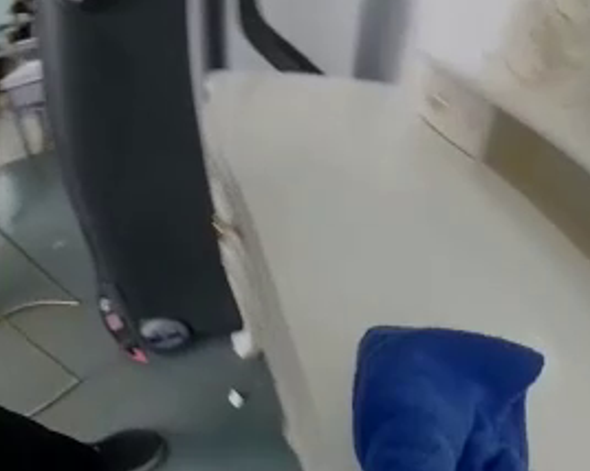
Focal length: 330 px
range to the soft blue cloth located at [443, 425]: 0.084 m
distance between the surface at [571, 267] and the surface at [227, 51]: 0.685 m
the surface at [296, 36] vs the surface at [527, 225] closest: the surface at [527, 225]
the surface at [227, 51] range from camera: 0.664 m
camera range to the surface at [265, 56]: 0.682 m
